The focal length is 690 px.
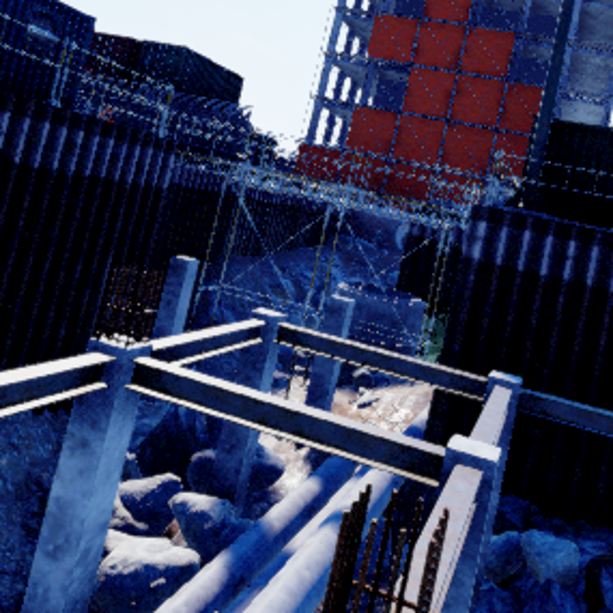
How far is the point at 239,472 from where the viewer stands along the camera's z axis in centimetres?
1507

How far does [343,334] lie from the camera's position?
768 inches

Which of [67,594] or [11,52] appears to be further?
[11,52]

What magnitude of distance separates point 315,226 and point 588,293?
26.8 meters

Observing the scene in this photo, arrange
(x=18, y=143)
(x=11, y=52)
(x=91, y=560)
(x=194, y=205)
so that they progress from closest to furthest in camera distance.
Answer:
(x=91, y=560), (x=18, y=143), (x=11, y=52), (x=194, y=205)

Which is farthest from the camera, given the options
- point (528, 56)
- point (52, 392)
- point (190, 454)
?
point (528, 56)

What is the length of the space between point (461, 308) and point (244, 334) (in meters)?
4.99

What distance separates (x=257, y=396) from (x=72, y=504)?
2.90 meters

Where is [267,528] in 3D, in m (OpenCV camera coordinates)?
(-0.58, 3.81, 13.77)

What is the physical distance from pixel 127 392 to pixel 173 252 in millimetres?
17325

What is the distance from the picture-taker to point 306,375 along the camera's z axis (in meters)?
25.5

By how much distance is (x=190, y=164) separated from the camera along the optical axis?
26466mm

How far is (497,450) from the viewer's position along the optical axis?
28.6 feet

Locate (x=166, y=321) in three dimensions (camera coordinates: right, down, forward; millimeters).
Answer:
(-3938, 227, 21232)

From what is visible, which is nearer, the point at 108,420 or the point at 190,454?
the point at 108,420

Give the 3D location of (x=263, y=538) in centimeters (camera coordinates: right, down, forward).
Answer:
(-64, 388, 1344)

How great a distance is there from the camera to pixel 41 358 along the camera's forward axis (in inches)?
632

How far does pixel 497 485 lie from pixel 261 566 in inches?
172

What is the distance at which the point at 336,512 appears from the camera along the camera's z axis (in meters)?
12.4

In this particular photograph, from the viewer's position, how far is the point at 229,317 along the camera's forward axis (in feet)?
96.0

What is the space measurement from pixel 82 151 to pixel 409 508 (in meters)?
10.4

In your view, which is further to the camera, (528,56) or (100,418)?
(528,56)

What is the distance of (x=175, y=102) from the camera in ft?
102
